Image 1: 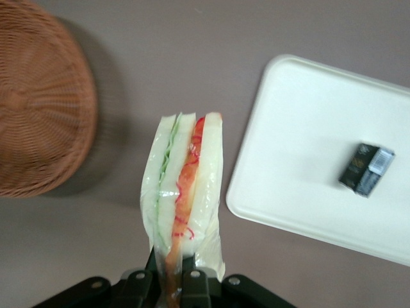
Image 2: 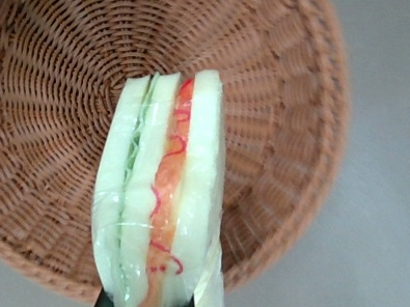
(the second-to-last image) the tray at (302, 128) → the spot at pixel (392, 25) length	19.1 centimetres.
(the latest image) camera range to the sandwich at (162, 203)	14.0 centimetres.
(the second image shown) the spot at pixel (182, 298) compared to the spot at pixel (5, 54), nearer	The spot at pixel (182, 298).
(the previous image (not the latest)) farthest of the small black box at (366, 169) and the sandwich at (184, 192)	The small black box.
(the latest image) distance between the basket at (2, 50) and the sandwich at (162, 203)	23.6 centimetres.
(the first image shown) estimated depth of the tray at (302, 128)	39.6 centimetres.
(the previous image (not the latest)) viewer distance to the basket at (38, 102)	39.5 centimetres.
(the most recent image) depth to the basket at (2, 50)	30.4 centimetres.
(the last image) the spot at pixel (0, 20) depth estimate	29.0 centimetres.
